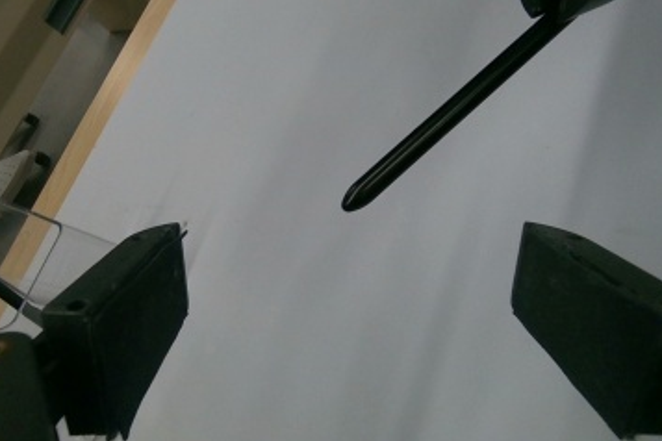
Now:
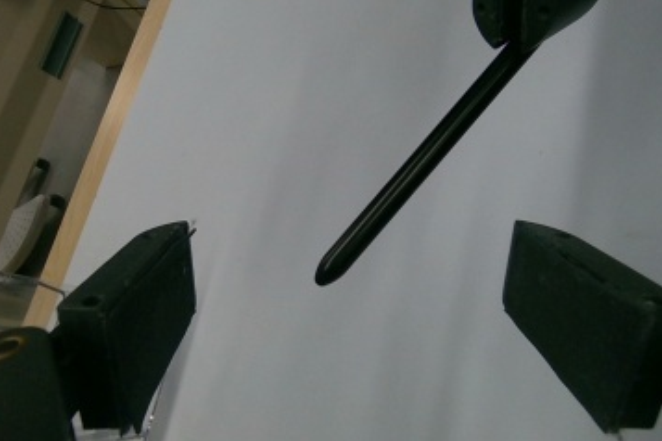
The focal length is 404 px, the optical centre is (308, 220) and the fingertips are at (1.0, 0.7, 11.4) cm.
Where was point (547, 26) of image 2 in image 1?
[585, 1]
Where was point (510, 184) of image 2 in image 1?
[511, 182]
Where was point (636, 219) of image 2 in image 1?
[629, 220]
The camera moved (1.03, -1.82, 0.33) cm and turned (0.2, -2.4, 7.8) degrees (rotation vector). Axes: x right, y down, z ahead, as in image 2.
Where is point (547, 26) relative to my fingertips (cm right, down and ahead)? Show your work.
Same point in image 1: (585, 1)
Lens distortion: small
Corrected for the turn = (585, 1) rotated by (-0.2, 2.4, -7.8) degrees = (576, -41)
Disparity in y = -41 - 26 = -67 px
Pixels from centre = -41 - 220 = -261 px
Depth = (focal length · move down - pixels from centre · move ahead) / disparity = (404 · (-1.82) - (-261) · 0.33) / (-67) = (-735.28 - (-86.13)) / (-67) = -649.15 / (-67) = 9.7 cm
Right of the camera = (x - centre x) · depth / focal length = (547 - 308) · 9.7 / 404 = 5.7 cm
Down from the camera = (y - centre y) · depth / focal length = (26 - 220) · 9.7 / 404 = -4.7 cm
Offset = (right, down, depth) - fingertips = (5.7, -4.7, 9.7) - (1.0, 0.7, 11.4) = (4.7, -5.4, -1.7) cm
Between the fingers? no
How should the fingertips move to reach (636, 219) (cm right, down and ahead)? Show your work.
Same point in image 1: (629, 220)
Lens distortion: small
Corrected for the turn = (629, 220) rotated by (-0.2, 2.4, -7.8) degrees = (654, 175)
Disparity in y = 175 - 219 = -44 px
Pixels from centre = 175 - 220 = -45 px
Depth = (focal length · move down - pixels from centre · move ahead) / disparity = (404 · (-1.82) - (-45) · 0.33) / (-44) = (-735.28 - (-14.85)) / (-44) = -720.43 / (-44) = 16.4 cm
Right of the camera ≈ 13.5 cm
Down from the camera ≈ 0.0 cm
Offset = (right, down, depth) - fingertips = (13.5, 0.0, 16.4) - (1.0, 0.7, 11.4) = (12.5, -0.7, 5.0) cm
Between the fingers? no
